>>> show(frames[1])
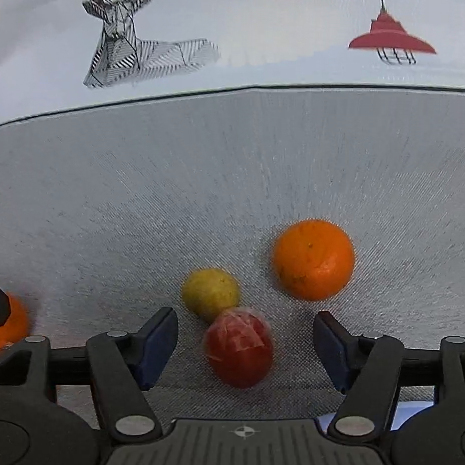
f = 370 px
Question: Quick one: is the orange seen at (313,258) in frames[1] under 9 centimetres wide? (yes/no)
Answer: Yes

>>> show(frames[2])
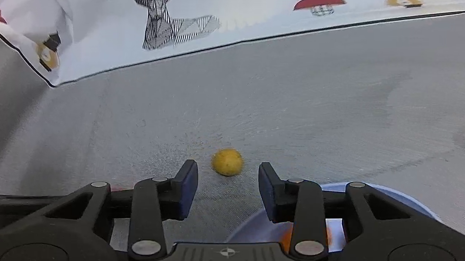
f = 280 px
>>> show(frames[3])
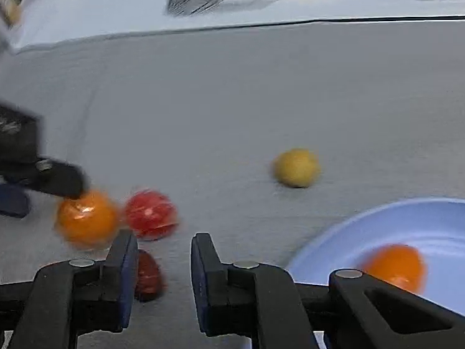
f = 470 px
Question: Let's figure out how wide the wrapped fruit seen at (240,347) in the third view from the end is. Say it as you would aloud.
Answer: Three centimetres

